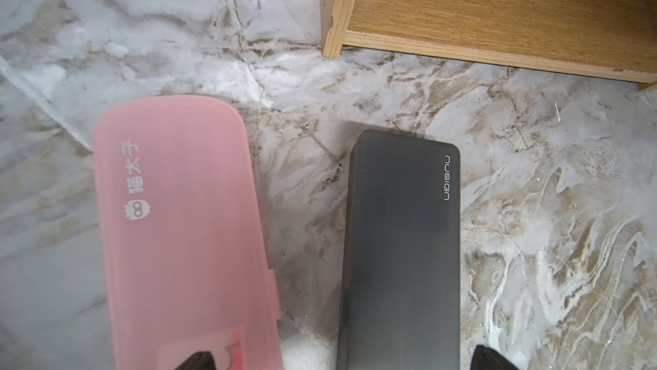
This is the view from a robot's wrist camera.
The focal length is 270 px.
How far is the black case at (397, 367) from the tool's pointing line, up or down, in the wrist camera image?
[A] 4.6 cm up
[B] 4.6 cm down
B
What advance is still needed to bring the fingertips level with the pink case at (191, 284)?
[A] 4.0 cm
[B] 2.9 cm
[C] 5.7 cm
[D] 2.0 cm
A
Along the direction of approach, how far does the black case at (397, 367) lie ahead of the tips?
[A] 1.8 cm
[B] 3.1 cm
B
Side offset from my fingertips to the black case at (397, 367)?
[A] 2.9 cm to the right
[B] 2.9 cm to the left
A
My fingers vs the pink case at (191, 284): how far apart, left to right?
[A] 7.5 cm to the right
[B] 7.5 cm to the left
B
